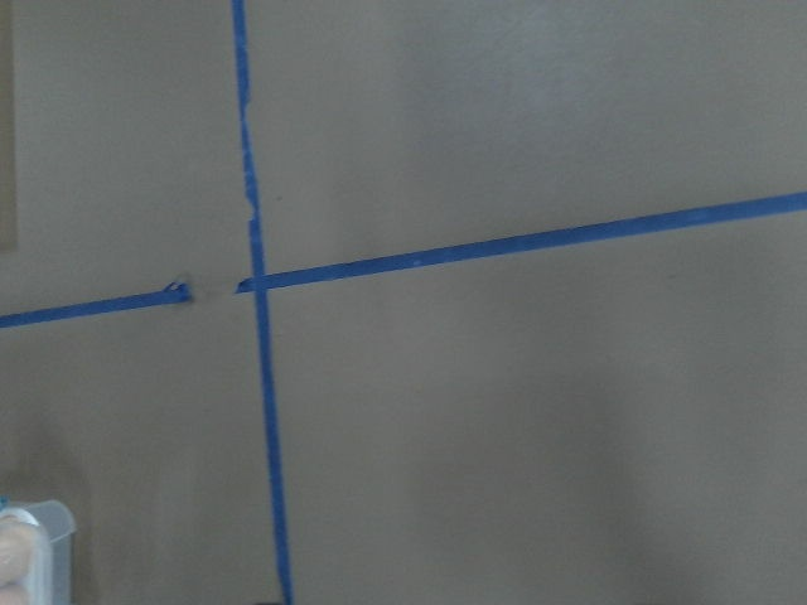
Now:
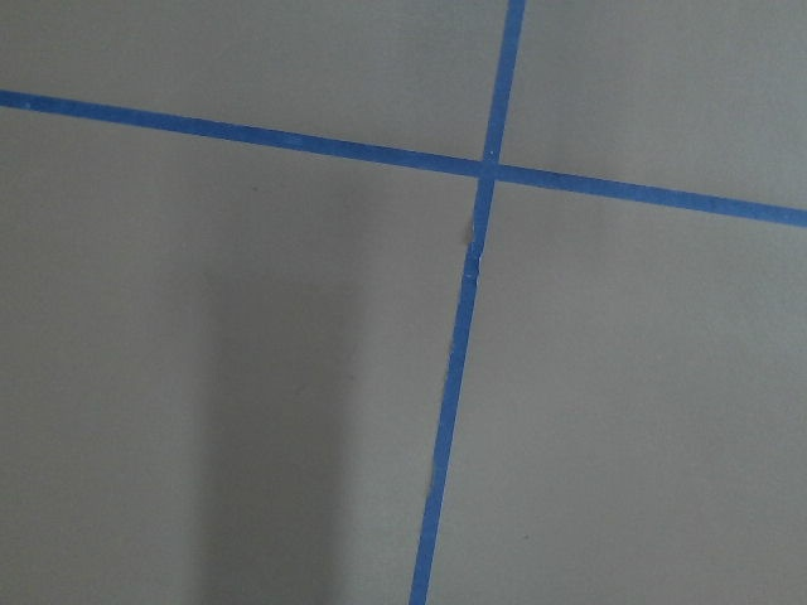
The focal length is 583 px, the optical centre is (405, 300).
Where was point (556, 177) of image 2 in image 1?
out of view
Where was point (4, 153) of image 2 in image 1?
[520, 270]
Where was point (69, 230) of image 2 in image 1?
[618, 330]
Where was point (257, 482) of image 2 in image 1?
out of view
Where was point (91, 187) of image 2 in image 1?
[628, 276]
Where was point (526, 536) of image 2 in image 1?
out of view
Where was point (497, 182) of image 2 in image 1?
out of view
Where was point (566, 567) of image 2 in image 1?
out of view
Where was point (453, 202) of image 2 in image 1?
out of view
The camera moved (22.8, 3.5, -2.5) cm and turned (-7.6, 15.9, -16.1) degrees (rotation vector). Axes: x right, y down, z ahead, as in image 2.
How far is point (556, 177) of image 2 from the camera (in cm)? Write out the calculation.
Same point in image 1: out of view, so can't triangulate
Depth by eye: about 35.5 cm
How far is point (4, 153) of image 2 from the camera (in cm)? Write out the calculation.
Same point in image 1: (520, 270)
Lens distortion: small
With the camera's turn undone = (520, 270) rotated by (7.6, -15.9, 16.1) degrees = (374, 204)
Shift in x = 374 - 4 = 370 px
Pixels from centre = 374 - 405 = -31 px
Depth = (focal length * move right - pixels from centre * move ahead) / shift = (583 * 22.8 - (-31) * (-2.5)) / 370 = (13292.4 - 77.5) / 370 = 13214.9 / 370 = 35.7 cm
